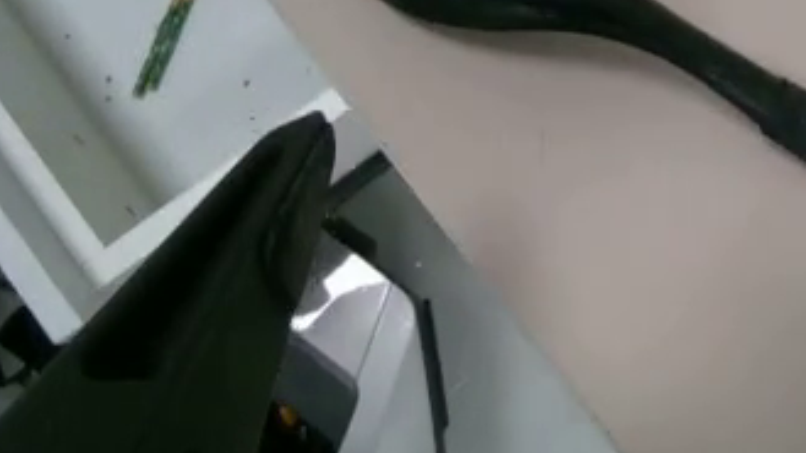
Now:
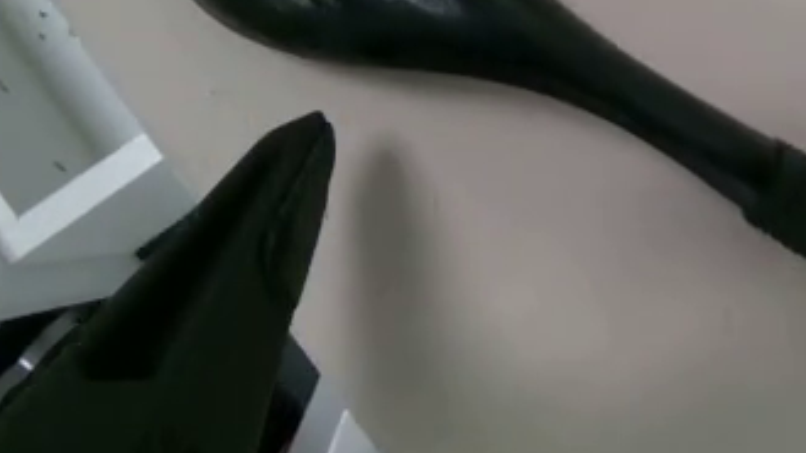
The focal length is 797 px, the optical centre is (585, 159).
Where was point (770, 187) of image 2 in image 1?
[777, 110]
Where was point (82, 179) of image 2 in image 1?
[155, 216]
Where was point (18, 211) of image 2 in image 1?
[104, 243]
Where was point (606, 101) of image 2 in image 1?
[658, 46]
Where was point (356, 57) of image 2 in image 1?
[484, 25]
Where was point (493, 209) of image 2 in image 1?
[576, 137]
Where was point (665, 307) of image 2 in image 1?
[702, 204]
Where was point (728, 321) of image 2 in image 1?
[749, 214]
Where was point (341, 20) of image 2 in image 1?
out of view
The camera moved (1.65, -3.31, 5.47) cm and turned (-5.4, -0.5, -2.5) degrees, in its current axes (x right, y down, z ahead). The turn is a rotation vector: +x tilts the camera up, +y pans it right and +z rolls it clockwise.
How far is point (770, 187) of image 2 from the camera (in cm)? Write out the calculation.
Match in image 1: (777, 110)
Lens distortion: small
Without the rotation = (777, 110) rotated by (5.4, 0.5, 2.5) degrees = (790, 42)
Shift in y = 42 - 187 = -145 px
Pixels from centre = 42 - 159 = -117 px
Depth = (focal length * move down - pixels from centre * move ahead) / shift = (797 * (-3.31) - (-117) * 5.47) / (-145) = (-2638.07 - (-639.99)) / (-145) = -1998.08 / (-145) = 13.8 cm
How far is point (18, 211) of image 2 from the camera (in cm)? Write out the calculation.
Match in image 1: (104, 243)
Lens distortion: small
Without the rotation = (104, 243) rotated by (5.4, 0.5, 2.5) degrees = (114, 147)
Shift in x = 114 - 18 = 96 px
Pixels from centre = 114 - 585 = -471 px
Depth = (focal length * move right - pixels from centre * move ahead) / shift = (797 * 1.65 - (-471) * 5.47) / 96 = (1315.05 - (-2576.37)) / 96 = 3891.42 / 96 = 40.5 cm
